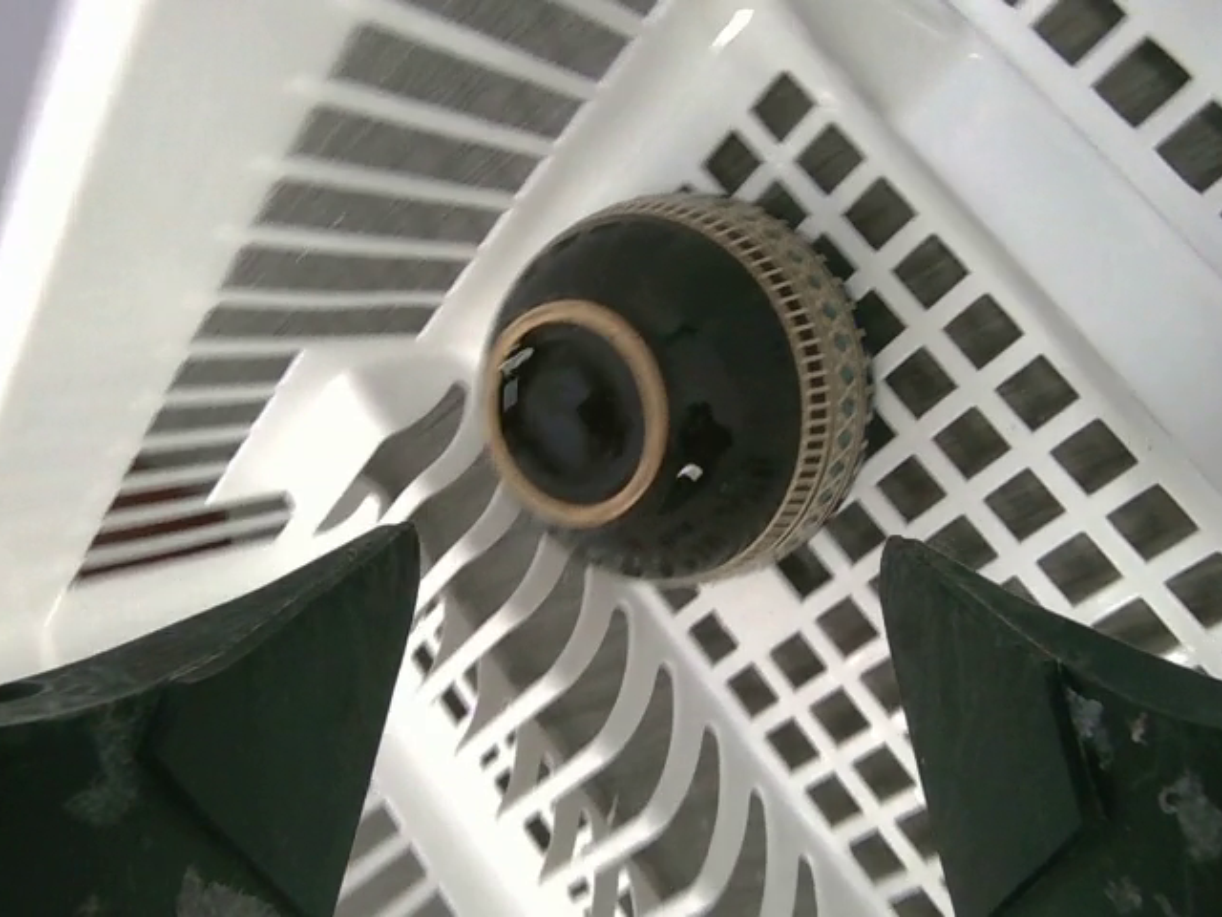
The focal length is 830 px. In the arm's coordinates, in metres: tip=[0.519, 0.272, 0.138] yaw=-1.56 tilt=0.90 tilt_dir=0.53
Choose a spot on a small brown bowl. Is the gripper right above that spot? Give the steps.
Small brown bowl: at (684, 411)
Spot straight below the gripper: (780, 502)
Error right in the picture ≈ -0.015 m
Error up in the picture ≈ 0.022 m
Picture right, in the arm's axes = (cos(yaw), sin(yaw)) = (cos(-1.56), sin(-1.56)) = (0.011, -1.000)
Picture up, in the arm's axes = (-sin(yaw), cos(yaw)) = (1.000, 0.011)
Move = error right × picture right + error up × picture up = -0.015 × (0.011, -1.000) + 0.022 × (1.000, 0.011) = (0.022, 0.015) m
New position = tip + move = (0.519, 0.272) + (0.022, 0.015) = (0.541, 0.287) m
Distance to move = √(0.022² + 0.015²) = 0.027 m
Lined up (within 0.02 m)? 0.027 ≥ 0.02, so no
